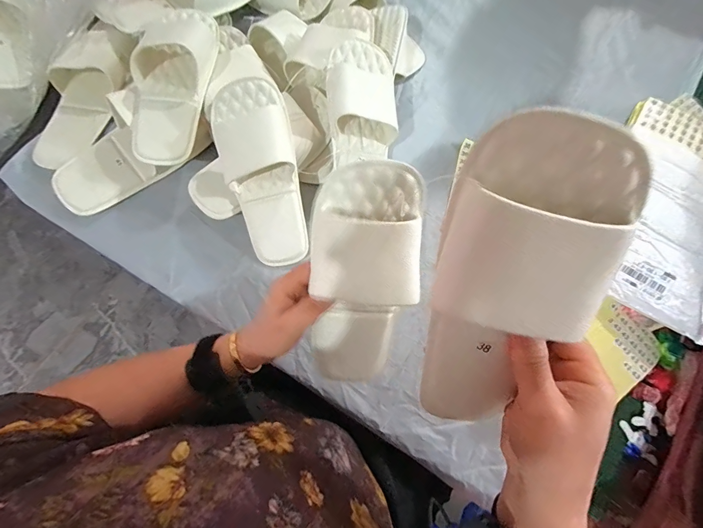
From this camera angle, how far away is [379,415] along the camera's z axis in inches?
17.24

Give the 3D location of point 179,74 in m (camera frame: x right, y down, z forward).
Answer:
(-0.244, -0.268, 0.479)

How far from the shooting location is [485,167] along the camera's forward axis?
190 millimetres

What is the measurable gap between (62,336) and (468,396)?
1314 millimetres

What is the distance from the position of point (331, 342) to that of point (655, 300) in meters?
0.42

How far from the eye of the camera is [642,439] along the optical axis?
429 mm

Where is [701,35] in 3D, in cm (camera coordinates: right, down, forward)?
(61.8, -40.3, 59.9)

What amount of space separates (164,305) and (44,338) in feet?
1.18

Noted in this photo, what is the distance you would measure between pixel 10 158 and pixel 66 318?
77.4 cm

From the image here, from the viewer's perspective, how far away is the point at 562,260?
0.588 feet

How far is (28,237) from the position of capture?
118.4 cm

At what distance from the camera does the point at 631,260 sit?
1.487ft

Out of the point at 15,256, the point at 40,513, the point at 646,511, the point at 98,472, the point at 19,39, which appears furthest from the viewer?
the point at 15,256

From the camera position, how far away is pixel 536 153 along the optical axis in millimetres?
176

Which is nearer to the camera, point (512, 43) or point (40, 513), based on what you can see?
point (40, 513)

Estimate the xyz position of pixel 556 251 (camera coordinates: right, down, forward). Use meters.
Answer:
(0.107, -0.007, 0.177)

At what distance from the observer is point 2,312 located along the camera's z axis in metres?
1.08

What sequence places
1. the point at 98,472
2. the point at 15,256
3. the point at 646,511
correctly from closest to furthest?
1. the point at 98,472
2. the point at 646,511
3. the point at 15,256

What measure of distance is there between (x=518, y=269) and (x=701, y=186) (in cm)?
53.3

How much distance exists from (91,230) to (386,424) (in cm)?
49.5

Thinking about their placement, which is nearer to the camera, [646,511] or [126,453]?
[126,453]

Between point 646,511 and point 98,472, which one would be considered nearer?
point 98,472

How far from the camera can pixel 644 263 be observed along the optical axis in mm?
451
